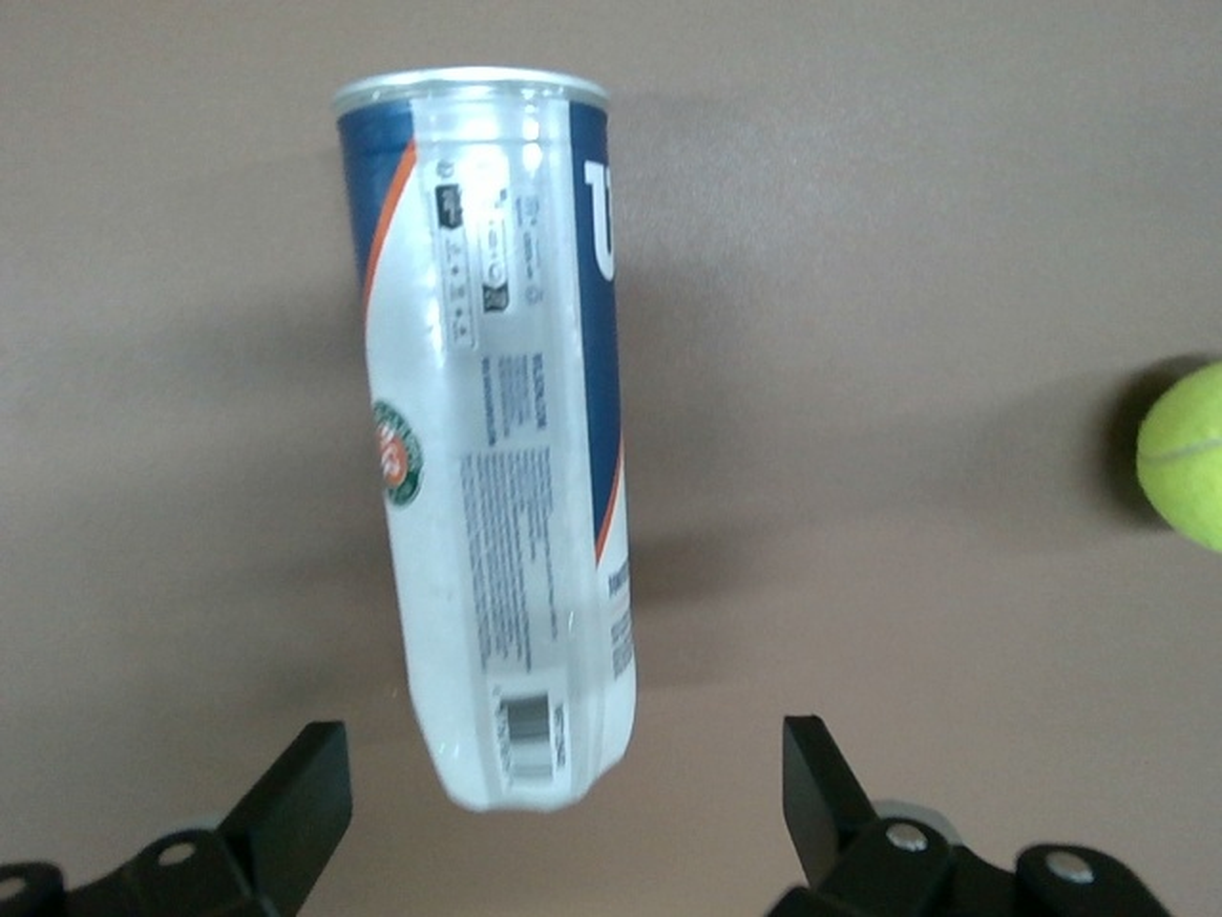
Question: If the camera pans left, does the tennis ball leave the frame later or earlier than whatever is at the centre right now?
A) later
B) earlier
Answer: B) earlier

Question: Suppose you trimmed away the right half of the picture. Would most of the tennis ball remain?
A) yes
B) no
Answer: B) no

